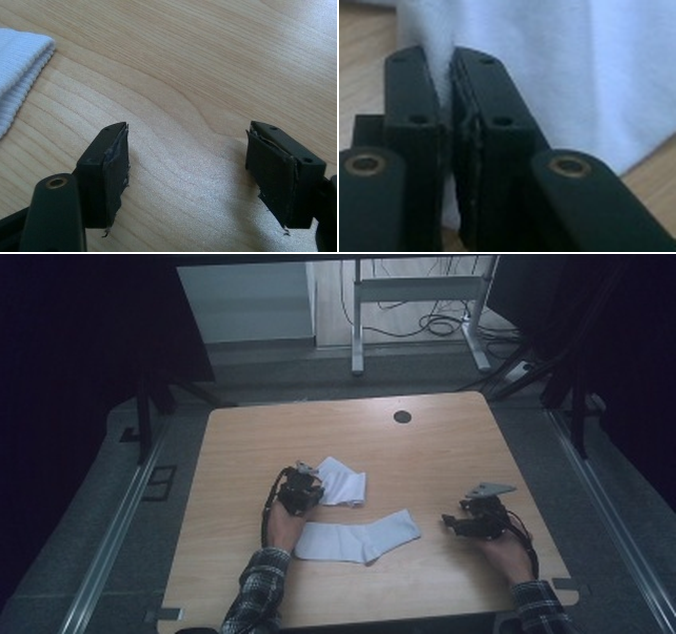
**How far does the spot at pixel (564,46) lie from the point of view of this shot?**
About 104 millimetres

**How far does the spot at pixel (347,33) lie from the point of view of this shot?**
About 116 millimetres

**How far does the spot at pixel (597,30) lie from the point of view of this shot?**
About 126 millimetres

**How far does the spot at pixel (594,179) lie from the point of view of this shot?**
About 76 millimetres

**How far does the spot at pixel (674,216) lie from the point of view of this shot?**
About 122 millimetres

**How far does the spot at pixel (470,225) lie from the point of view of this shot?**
About 87 millimetres

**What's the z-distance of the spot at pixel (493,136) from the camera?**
About 80 millimetres

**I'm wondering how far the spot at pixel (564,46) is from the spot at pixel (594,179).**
About 37 millimetres

